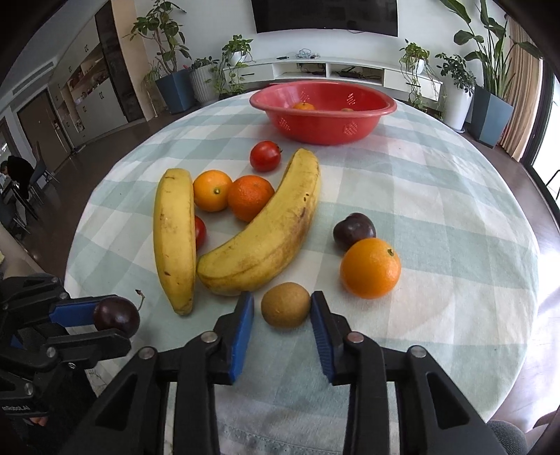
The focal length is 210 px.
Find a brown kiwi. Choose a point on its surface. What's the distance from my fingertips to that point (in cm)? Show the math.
Where the fingertips would meet: pixel (282, 302), depth ≈ 12.9 cm
Brown kiwi: pixel (286, 305), depth ≈ 10.9 cm
Ahead = object depth − fingertip depth = 10.9 − 12.9 = -2.0 cm
Right of the fingertips ≈ 0.2 cm
Down from the fingertips ≈ -0.4 cm
Distance = √(ahead² + right² + down²) = √((-2.0)² + 0.2² + (-0.4)²) = 2.0 cm
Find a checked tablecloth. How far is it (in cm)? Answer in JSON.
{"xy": [438, 196], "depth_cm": 17.5}
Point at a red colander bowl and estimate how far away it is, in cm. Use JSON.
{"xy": [324, 121], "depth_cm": 19.1}
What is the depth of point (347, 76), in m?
1.460
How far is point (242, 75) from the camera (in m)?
1.562
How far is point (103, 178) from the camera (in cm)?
145.4
